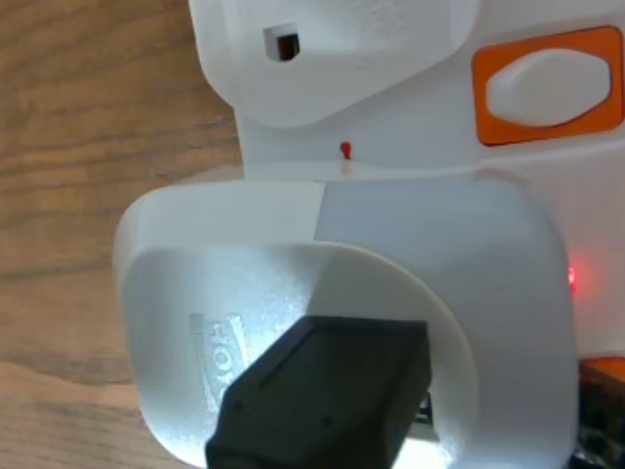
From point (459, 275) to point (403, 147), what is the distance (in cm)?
3.4

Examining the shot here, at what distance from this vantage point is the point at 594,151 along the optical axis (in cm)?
9.6

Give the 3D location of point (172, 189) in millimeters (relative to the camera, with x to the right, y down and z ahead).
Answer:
(-22, -7, 88)

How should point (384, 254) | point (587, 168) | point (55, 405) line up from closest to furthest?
1. point (384, 254)
2. point (587, 168)
3. point (55, 405)

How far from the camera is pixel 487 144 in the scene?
97 millimetres

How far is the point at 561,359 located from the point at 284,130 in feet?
0.191

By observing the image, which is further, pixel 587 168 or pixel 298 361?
pixel 587 168

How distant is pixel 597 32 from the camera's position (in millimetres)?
91

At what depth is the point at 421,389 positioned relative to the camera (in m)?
0.068

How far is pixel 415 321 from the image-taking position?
0.240ft

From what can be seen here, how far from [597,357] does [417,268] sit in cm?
5.4

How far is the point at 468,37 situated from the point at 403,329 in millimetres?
49

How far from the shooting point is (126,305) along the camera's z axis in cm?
9.2

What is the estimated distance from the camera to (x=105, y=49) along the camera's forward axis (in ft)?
0.476

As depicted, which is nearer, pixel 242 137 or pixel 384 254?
pixel 384 254

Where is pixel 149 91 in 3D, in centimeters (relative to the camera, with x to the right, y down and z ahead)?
(-4.3, -3.8, 14.5)

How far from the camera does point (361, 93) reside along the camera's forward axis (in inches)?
3.87

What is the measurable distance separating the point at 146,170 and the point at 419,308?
10.2 centimetres

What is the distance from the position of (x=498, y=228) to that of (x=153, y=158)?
0.335 ft

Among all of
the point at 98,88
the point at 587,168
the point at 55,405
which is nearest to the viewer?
the point at 587,168

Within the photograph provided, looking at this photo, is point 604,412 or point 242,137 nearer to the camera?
point 604,412

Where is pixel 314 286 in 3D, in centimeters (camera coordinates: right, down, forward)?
(0.0, 0.7, 7.7)

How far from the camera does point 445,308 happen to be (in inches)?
2.86
